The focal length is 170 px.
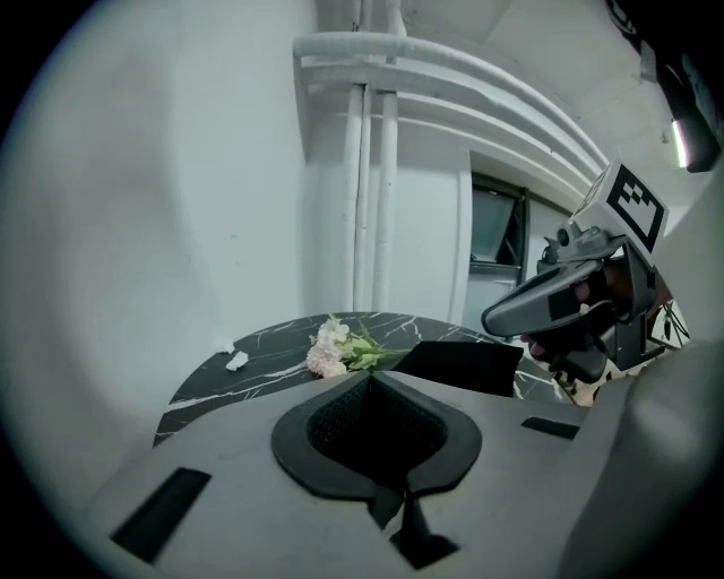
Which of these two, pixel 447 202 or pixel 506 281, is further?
pixel 506 281

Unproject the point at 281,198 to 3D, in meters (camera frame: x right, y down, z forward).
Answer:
(-0.378, -0.405, 0.669)

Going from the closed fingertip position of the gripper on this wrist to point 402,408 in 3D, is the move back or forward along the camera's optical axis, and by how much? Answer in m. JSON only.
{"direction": "back", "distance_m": 0.034}

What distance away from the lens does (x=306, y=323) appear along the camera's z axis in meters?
0.561

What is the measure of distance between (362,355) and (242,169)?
61.5 centimetres

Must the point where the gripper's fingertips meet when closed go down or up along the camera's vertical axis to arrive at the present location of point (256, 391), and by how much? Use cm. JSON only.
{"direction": "down", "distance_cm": 13.1}

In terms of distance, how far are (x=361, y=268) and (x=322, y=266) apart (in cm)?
28.7

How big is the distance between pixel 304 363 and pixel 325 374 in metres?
0.087

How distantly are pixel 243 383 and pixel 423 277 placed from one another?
106.9cm

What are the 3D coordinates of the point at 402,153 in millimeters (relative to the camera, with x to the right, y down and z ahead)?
(234, -871, 918)

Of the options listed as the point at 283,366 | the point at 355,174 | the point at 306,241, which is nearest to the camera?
the point at 283,366

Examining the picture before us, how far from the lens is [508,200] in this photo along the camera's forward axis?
1334mm

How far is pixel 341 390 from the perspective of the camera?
0.081 m

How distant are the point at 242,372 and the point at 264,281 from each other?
1.236 ft

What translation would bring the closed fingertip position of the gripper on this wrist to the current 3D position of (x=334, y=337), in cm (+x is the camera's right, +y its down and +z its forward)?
(-6.8, 4.1, 21.1)

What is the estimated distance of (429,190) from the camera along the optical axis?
986 millimetres

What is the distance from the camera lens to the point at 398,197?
97.4 centimetres

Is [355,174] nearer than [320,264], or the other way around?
[355,174]

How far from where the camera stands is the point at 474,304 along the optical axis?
1493 mm

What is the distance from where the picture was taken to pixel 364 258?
86.9 centimetres

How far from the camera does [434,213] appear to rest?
1020mm

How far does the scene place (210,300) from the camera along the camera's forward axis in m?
0.328

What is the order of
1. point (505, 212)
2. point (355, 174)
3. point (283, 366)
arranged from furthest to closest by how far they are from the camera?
point (505, 212)
point (355, 174)
point (283, 366)

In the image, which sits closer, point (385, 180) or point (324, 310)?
point (385, 180)

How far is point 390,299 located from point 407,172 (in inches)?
32.50

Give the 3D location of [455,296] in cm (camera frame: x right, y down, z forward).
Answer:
(64.5, 5.8, 115.0)

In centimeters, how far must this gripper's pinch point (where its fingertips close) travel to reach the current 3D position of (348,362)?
24.6
